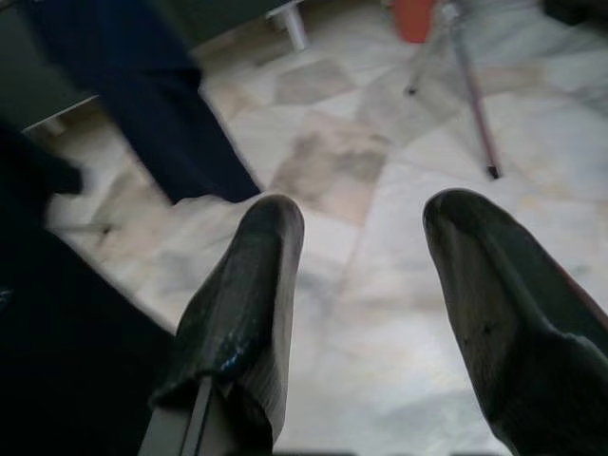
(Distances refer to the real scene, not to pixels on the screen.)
Q1. So how far is the point at 329,172 from the point at 372,275?
A1. ~34.0 cm.

Q2. The point at 421,152 and the point at 372,275: which of them is farther from the lens?
A2. The point at 421,152.

Q3. How far away does the point at 388,156 sit from the point where this was shot?
A3. ~101.8 cm.

